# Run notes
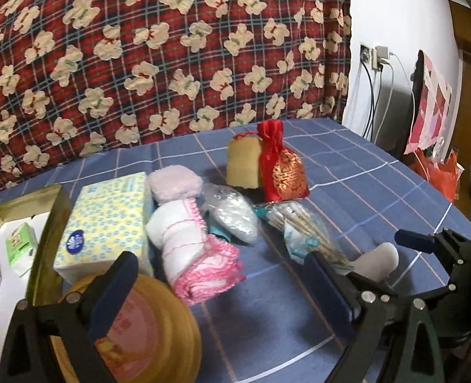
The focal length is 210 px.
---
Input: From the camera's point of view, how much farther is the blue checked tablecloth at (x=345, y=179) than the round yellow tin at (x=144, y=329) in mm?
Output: Around 230 mm deeper.
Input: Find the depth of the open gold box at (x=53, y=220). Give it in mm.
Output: 172 mm or so.
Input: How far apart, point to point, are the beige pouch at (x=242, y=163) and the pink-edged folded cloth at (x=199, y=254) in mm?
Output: approx 141 mm
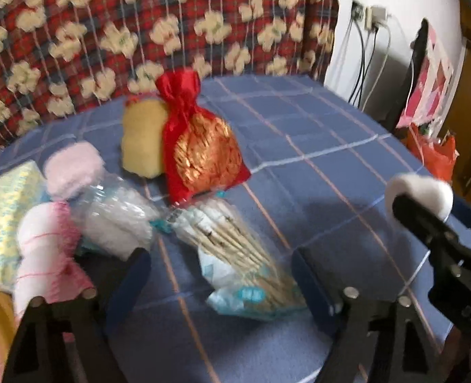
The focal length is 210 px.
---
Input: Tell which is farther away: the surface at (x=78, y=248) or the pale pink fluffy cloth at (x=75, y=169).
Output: My answer is the pale pink fluffy cloth at (x=75, y=169).
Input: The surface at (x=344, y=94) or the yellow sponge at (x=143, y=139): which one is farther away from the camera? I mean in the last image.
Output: The surface at (x=344, y=94), by depth.
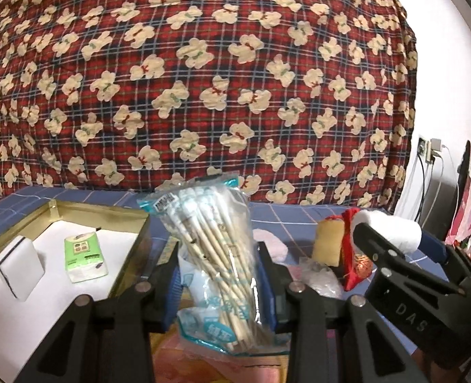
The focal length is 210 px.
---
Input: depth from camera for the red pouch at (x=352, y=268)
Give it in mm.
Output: Close to 236 mm.
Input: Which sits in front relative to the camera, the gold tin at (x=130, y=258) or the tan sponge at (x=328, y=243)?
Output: The gold tin is in front.
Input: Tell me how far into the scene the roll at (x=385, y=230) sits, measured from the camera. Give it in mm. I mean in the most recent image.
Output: The camera is 132 mm from the roll at (x=385, y=230).
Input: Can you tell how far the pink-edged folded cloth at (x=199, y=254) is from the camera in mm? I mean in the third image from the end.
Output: 149 mm from the camera.
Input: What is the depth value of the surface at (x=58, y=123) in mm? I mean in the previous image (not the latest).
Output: Roughly 275 mm from the viewpoint.
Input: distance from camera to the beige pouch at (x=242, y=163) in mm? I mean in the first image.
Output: Approximately 258 mm.
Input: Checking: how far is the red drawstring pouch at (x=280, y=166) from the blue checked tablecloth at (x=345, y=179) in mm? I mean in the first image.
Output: approx 157 mm
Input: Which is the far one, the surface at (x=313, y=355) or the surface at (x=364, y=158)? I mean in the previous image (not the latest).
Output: My answer is the surface at (x=364, y=158).
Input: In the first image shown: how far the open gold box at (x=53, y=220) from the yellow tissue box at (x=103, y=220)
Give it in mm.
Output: Straight line: 90 mm.
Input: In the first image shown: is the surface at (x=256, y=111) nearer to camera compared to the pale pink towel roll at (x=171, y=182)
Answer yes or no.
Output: no
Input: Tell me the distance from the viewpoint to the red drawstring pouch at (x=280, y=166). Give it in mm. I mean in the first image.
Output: 248 mm.
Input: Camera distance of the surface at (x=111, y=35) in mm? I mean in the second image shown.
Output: Around 241 mm.
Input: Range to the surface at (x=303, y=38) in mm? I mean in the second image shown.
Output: I'd estimate 411 mm.
